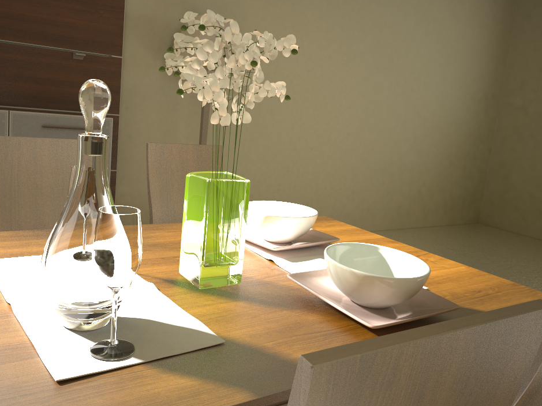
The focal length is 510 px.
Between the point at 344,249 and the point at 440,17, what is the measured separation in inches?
196

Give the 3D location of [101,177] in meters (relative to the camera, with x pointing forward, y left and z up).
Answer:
(0.85, 0.28, 0.04)

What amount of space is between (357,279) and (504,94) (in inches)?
241

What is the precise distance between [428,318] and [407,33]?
15.3ft

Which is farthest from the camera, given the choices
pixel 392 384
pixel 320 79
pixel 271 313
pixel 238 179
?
pixel 320 79

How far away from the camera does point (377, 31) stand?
4974mm

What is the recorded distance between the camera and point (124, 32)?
3613mm

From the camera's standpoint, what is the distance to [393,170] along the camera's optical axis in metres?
5.52

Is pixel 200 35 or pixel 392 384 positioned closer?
pixel 392 384

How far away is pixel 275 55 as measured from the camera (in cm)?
111

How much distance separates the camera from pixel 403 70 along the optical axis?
5.30 m

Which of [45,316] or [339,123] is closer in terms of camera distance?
[45,316]

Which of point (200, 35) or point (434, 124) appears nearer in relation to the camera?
point (200, 35)

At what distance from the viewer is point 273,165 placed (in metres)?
4.60

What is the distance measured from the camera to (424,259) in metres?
1.59

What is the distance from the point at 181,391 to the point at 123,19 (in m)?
3.34

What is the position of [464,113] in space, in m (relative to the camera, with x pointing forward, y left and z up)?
(6.02, -2.27, 1.05)

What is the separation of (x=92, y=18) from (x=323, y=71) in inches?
83.4

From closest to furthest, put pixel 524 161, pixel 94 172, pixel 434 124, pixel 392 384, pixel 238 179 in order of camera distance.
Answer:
pixel 392 384
pixel 94 172
pixel 238 179
pixel 434 124
pixel 524 161

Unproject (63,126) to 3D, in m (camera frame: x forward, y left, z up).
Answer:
(3.15, 1.28, 0.48)

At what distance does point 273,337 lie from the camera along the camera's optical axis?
945 millimetres

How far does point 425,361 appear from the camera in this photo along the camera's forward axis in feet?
1.56

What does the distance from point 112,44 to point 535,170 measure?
16.2 feet
